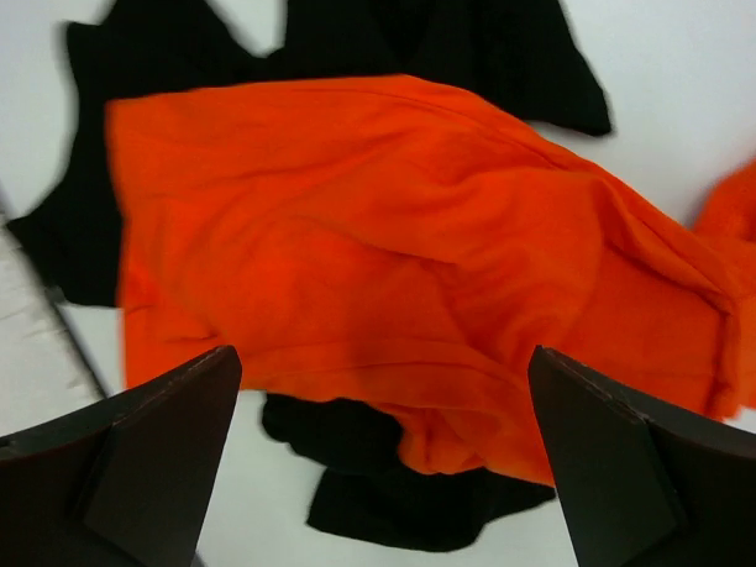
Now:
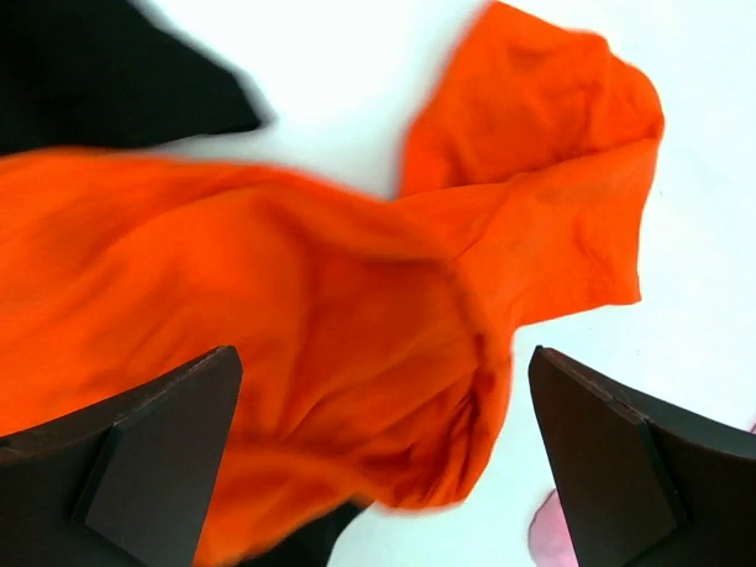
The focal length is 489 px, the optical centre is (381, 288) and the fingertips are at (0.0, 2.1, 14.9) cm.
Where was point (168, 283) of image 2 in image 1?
[503, 218]
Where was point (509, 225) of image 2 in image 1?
out of view
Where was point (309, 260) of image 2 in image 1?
[604, 248]
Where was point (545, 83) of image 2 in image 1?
out of view
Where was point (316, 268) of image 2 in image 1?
[607, 258]
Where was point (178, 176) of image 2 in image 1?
[534, 145]
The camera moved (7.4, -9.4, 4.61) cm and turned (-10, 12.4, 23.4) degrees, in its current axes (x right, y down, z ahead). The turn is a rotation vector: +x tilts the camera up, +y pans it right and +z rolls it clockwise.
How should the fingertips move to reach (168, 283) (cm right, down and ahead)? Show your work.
Same point in image 1: (503, 218)
Lens distortion: small
With the camera's turn undone = (503, 218) rotated by (10, -12.4, -23.4) degrees = (345, 109)
Shift in x = 345 - 168 = 177 px
Pixels from centre = 345 - 381 = -36 px
Depth = (focal length × move right - pixels from centre × move ahead) / shift = (489 × 7.4 - (-36) × 4.61) / 177 = (3618.6 - (-165.96)) / 177 = 3784.56 / 177 = 21.4 cm
Right of the camera = (x - centre x) × depth / focal length = (168 - 381) × 21.4 / 489 = -9.3 cm
Down from the camera = (y - centre y) × depth / focal length = (283 - 288) × 21.4 / 489 = -0.2 cm
Offset = (right, down, depth) - fingertips = (-9.3, -0.2, 21.4) - (0.0, 2.1, 14.9) = (-9.3, -2.3, 6.5) cm
Between the fingers? no
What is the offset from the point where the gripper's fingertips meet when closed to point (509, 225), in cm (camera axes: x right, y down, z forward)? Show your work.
Same point in image 1: out of view, so can't triangulate
Depth ≈ 26.0 cm
Right of the camera = (x - centre x) × depth / focal length = (509 - 381) × 26.0 / 489 = 6.8 cm
Down from the camera = (y - centre y) × depth / focal length = (225 - 288) × 26.0 / 489 = -3.3 cm
Offset = (right, down, depth) - fingertips = (6.8, -3.3, 26.0) - (0.0, 2.1, 14.9) = (6.8, -5.4, 11.1) cm
Between the fingers? no
